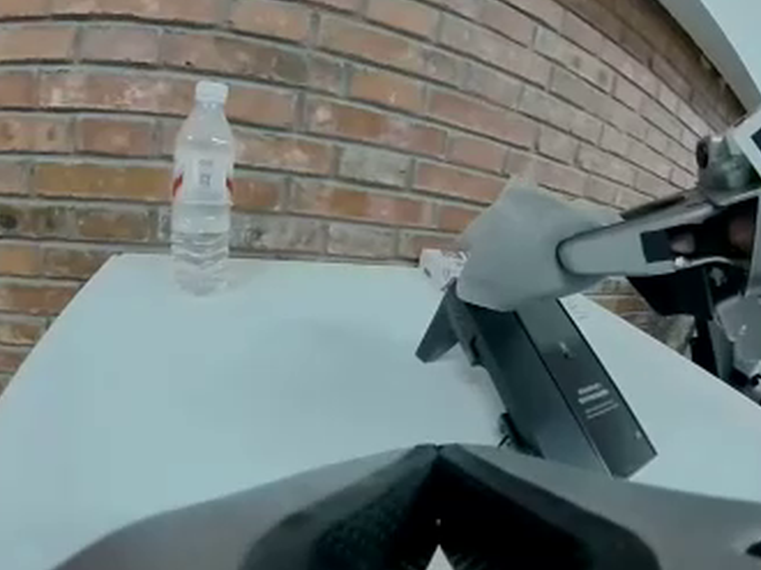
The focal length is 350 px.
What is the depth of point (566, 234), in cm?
23.3
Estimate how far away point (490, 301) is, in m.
0.273
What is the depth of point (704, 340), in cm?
87.5
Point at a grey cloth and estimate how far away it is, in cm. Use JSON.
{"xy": [510, 268], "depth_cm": 25.8}
